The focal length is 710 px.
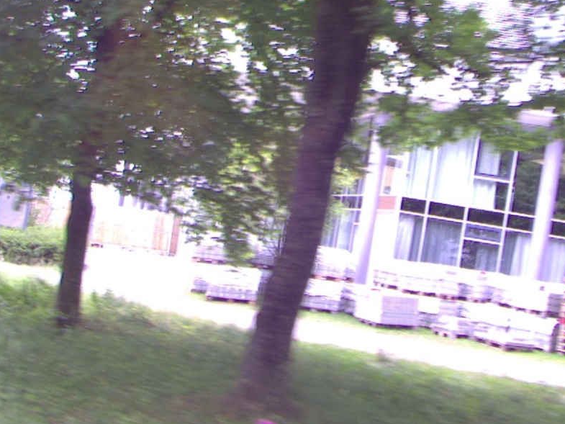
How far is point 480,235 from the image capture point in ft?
73.0

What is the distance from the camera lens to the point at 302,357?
29.7 feet

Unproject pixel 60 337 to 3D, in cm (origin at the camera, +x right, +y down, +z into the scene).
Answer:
(-245, 135, 816)

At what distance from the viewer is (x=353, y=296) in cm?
1798

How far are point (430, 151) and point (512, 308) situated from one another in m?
8.43

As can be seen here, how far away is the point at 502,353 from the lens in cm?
1422

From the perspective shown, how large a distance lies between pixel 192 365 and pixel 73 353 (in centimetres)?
118

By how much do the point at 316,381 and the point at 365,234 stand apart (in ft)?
47.9

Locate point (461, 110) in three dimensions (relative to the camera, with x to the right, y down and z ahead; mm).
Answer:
(2303, -1244, 8984)

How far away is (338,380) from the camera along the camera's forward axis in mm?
7747

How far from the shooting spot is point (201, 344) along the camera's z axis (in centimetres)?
922

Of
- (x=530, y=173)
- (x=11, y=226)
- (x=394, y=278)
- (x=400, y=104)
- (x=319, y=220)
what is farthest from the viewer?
(x=530, y=173)

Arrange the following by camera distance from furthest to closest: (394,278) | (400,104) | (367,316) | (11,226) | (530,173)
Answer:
(530,173)
(11,226)
(394,278)
(367,316)
(400,104)

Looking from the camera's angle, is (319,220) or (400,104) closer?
(319,220)

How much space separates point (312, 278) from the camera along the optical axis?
5.47 metres

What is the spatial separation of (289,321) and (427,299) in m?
12.4

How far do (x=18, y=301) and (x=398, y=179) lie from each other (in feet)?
51.8

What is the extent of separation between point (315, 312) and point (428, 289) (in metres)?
2.88

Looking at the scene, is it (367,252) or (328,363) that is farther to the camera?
(367,252)

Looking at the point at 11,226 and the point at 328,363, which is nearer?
the point at 328,363

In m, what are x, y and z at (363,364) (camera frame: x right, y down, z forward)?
(1.10, 1.97, 9.38)

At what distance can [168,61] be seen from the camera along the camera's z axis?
25.5 feet

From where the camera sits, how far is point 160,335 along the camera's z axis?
9.39m
